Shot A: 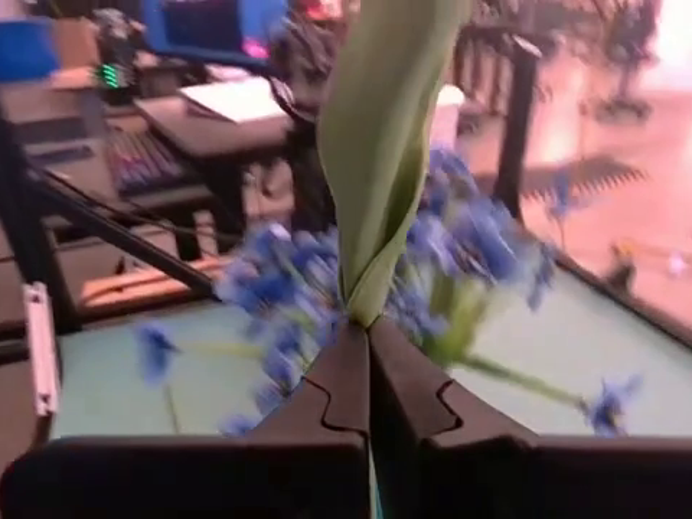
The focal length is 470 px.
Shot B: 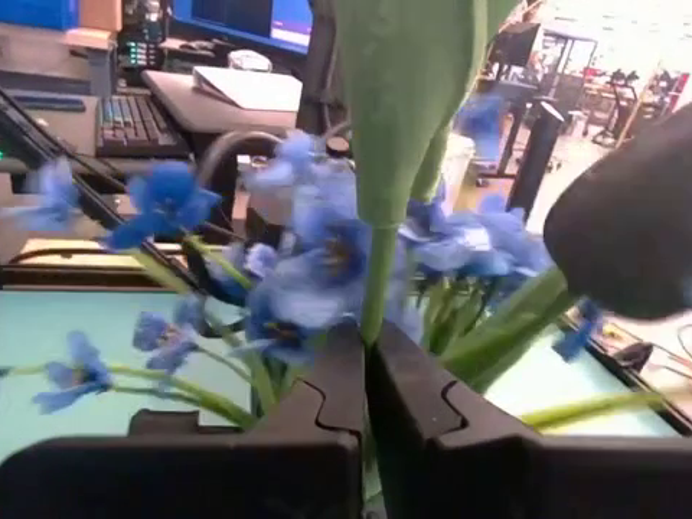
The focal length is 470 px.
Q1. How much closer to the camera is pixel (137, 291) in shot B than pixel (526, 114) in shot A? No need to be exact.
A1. 187 cm

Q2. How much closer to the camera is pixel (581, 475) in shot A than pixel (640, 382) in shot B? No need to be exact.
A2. 54 cm

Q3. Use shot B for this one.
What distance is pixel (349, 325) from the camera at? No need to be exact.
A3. ~10 cm

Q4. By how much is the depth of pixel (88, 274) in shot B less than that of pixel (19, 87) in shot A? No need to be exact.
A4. 111 cm

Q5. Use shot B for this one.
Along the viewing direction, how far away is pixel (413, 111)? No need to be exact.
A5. ~8 cm

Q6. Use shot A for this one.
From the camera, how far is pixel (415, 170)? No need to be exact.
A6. ~10 cm

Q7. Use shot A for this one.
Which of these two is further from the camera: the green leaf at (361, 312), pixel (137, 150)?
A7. Pixel (137, 150)

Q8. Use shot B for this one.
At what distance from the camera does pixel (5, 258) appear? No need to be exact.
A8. ~55 cm

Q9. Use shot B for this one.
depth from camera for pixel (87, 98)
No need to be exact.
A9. ~111 cm

